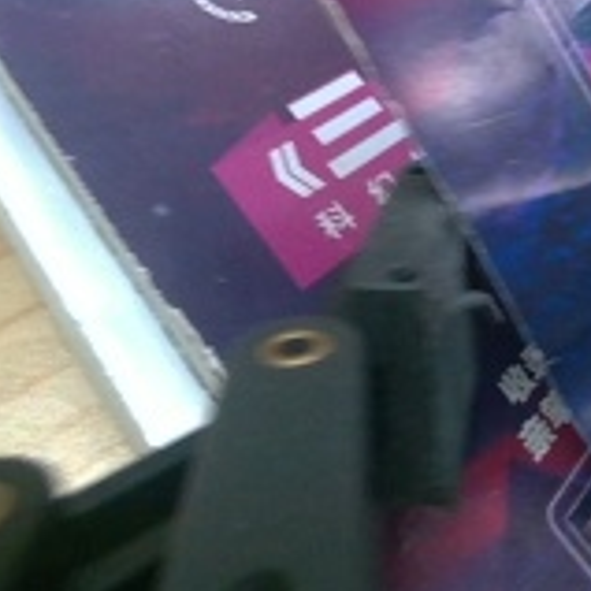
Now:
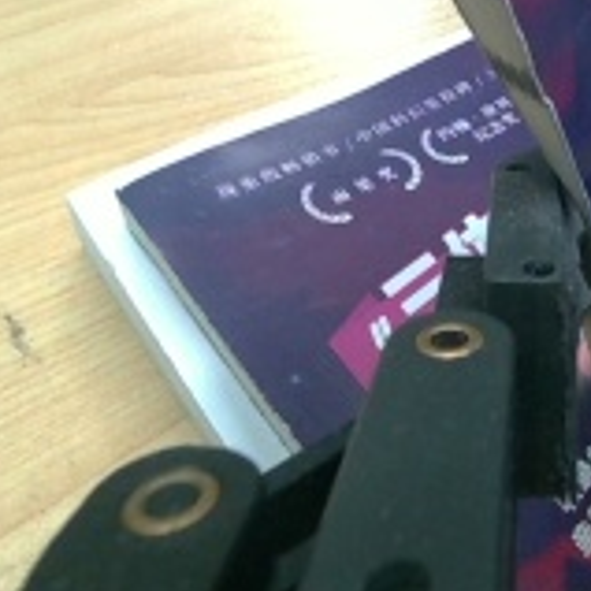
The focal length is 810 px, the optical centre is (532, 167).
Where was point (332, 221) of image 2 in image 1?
[229, 18]
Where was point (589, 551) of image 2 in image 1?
[540, 454]
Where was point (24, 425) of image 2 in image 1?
out of view
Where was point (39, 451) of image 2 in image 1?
out of view
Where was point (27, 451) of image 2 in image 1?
out of view
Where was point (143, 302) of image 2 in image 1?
out of view
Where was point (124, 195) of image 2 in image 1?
out of view
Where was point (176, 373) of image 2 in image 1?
out of view
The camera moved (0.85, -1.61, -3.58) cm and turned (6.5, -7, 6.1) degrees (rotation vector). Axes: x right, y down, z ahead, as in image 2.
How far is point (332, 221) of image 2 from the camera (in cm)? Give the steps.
Same point in image 1: (229, 18)
Lens distortion: small
Without the rotation = (229, 18) rotated by (-6.5, 7, -6.1) degrees = (332, 141)
Disparity in y = 141 - 221 = -80 px
Pixels from centre = 141 - 167 = -26 px
Depth = (focal length * move down - pixels from centre * move ahead) / disparity = (810 * (-1.61) - (-26) * (-3.58)) / (-80) = (-1304.1 - 93.08) / (-80) = -1397.18 / (-80) = 17.5 cm
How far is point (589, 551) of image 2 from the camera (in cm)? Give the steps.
Same point in image 1: (540, 454)
Lens distortion: small
Without the rotation = (540, 454) rotated by (-6.5, 7, -6.1) degrees = (680, 558)
Disparity in x = 680 - 589 = 91 px
Pixels from centre = 680 - 532 = 148 px
Depth = (focal length * move right - pixels from centre * move ahead) / disparity = (810 * 0.85 - 148 * (-3.58)) / 91 = (688.5 - (-529.84)) / 91 = 1218.34 / 91 = 13.4 cm
